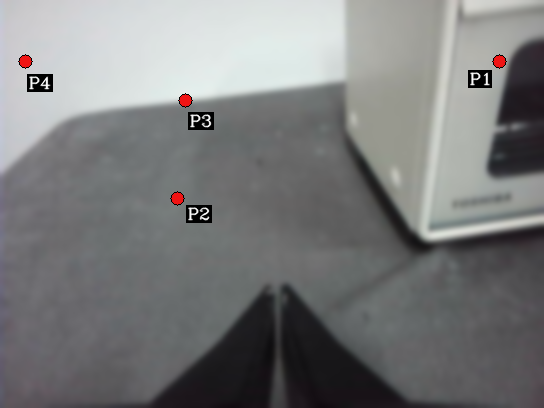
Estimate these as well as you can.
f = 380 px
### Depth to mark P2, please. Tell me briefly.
Estimated at 0.412 meters.

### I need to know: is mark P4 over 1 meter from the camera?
nope

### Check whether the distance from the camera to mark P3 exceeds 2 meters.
nope

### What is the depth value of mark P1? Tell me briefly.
Approximately 0.207 meters.

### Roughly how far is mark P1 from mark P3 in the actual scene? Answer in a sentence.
I get 0.575 meters.

